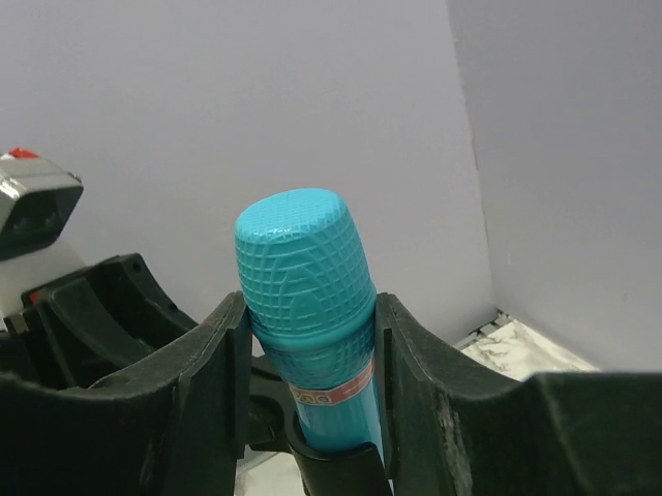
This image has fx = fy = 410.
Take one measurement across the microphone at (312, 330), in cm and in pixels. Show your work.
Physical size ≈ 3.7 cm
Edge pixels: (262, 344), (374, 313)
Size in the image = sqrt((374 - 262)^2 + (344 - 313)^2) = 116 px
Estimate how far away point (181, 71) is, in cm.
41.1
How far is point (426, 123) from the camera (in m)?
0.533
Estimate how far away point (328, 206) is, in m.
0.121
